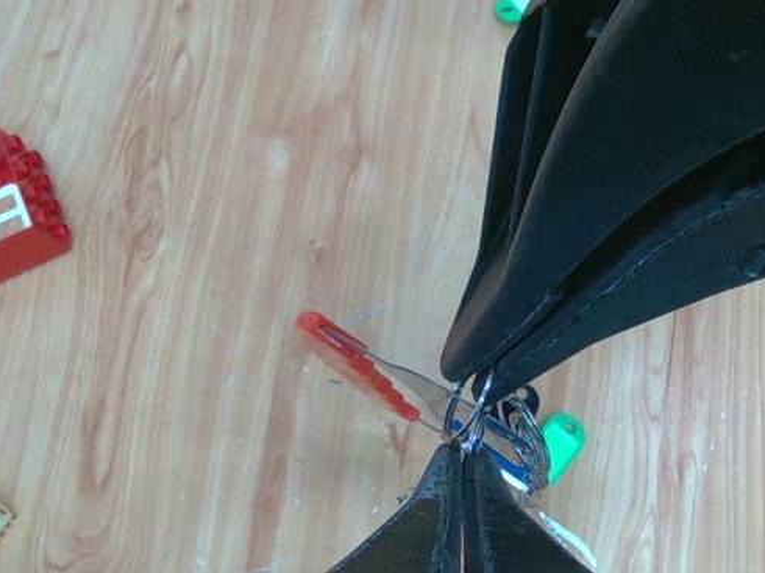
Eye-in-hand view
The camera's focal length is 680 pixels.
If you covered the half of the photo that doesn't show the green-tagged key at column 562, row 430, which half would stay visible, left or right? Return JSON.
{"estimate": "right"}
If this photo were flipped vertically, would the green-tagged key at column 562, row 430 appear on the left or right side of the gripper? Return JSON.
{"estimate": "right"}
